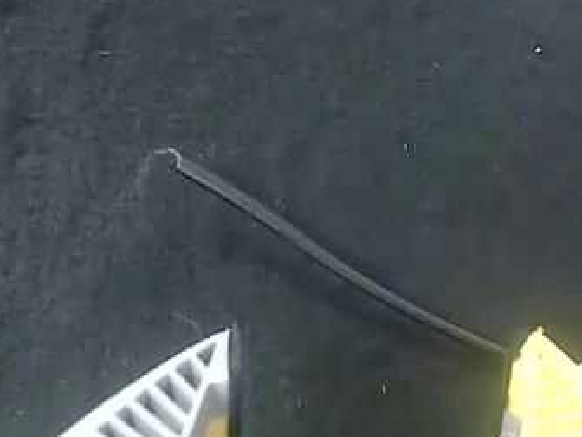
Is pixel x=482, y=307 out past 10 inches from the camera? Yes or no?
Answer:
no
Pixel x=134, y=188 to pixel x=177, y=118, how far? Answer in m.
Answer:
My estimate is 0.02 metres.
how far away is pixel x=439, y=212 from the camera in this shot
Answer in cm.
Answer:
20 centimetres from the camera.
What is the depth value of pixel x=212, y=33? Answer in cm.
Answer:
About 22 centimetres from the camera.
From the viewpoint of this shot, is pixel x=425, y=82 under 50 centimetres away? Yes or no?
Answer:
yes
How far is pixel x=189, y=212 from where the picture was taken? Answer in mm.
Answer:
Roughly 195 millimetres.
